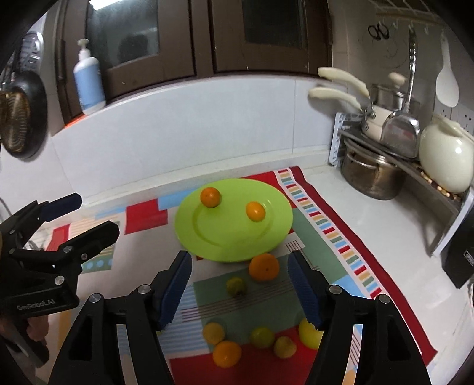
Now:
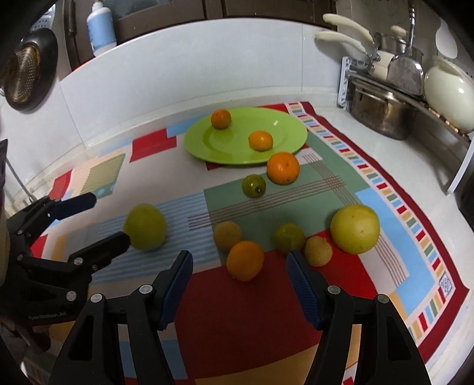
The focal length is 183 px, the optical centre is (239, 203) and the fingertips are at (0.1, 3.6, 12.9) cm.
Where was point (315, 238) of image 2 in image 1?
[284, 338]
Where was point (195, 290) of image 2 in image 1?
[189, 369]
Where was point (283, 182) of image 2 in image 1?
[263, 282]
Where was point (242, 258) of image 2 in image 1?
[225, 353]
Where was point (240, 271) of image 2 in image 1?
[223, 362]
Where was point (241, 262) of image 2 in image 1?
[224, 356]
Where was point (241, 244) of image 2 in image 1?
[224, 343]
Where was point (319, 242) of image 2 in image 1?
[285, 343]
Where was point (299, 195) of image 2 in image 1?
[277, 291]
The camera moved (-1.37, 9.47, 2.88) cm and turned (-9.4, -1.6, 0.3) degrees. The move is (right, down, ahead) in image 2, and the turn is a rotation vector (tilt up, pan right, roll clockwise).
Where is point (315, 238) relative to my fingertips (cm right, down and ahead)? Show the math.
In image 1: (284, 338)
Lens distortion: too large to triangulate
Depth ≈ 15.3 cm
Right of the camera ≈ 6.9 cm
Down from the camera ≈ 3.2 cm
From the fingertips = (right, down, depth) − fingertips = (6.9, 3.2, 15.3) − (0.1, 3.6, 12.9) = (6.8, -0.4, 2.4) cm
Would the fingertips close on that exact spot? no
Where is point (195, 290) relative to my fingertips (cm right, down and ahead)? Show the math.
In image 1: (189, 369)
Lens distortion: too large to triangulate
Depth ≈ 15.1 cm
Right of the camera ≈ -4.0 cm
Down from the camera ≈ 8.0 cm
From the fingertips = (right, down, depth) − fingertips = (-4.0, 8.0, 15.1) − (0.1, 3.6, 12.9) = (-4.1, 4.4, 2.2) cm
Would the fingertips close on that exact spot? no
